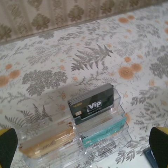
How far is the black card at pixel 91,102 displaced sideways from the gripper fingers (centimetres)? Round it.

The lateral move that lines the hand up with the black card at pixel 91,102 is 2 centimetres right.

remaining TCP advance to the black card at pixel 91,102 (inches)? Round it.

The approach depth from the fingertips to the black card at pixel 91,102 is about 5 inches.

